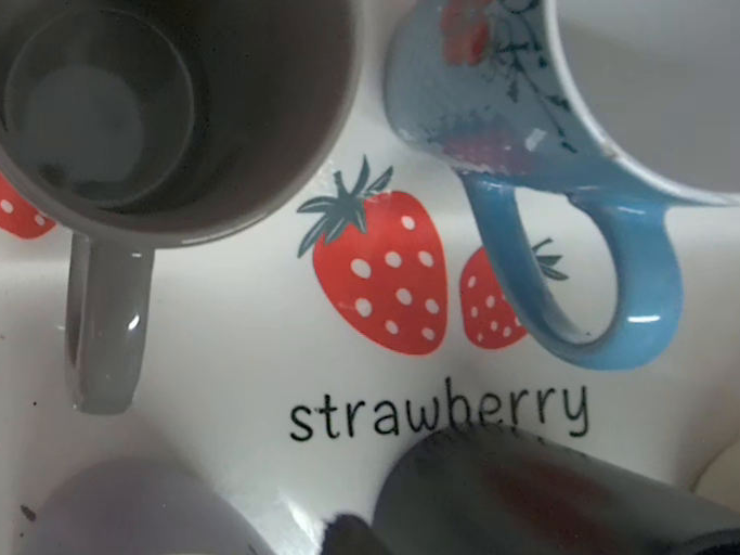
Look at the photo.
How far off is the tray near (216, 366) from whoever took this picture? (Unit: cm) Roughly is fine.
approximately 25 cm
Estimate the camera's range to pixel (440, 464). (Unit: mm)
approximately 272 mm
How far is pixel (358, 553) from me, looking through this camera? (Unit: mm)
approximately 101 mm
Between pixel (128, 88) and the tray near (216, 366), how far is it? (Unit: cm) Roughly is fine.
approximately 9 cm
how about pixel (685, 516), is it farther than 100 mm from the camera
yes
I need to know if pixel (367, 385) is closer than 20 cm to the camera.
no
